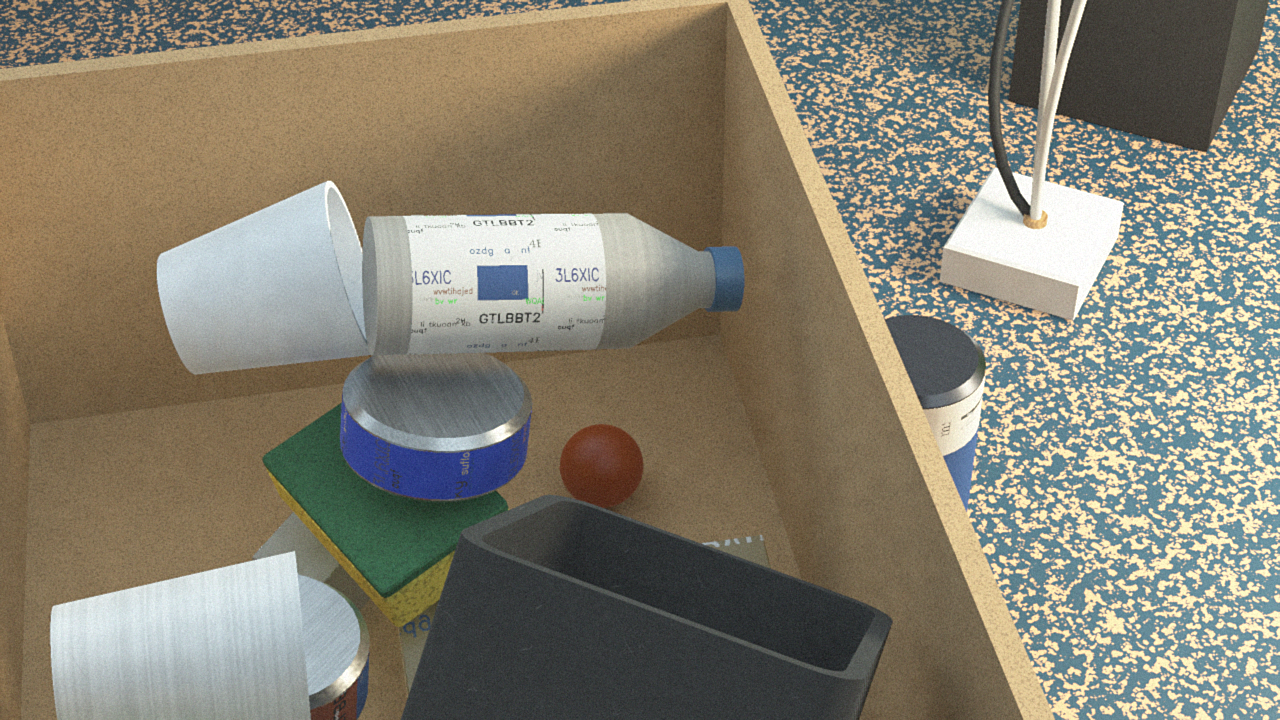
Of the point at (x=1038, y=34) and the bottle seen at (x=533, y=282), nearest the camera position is the bottle seen at (x=533, y=282).
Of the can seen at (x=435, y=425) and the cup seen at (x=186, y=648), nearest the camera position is the cup.
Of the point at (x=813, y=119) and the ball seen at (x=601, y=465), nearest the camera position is the ball seen at (x=601, y=465).
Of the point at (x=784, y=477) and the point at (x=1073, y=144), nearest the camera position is the point at (x=784, y=477).
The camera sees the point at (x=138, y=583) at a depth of 107.2 cm.
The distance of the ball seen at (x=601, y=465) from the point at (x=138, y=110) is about 28.5 cm.
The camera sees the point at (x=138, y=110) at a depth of 104.6 cm.
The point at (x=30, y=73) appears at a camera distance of 102.5 cm.
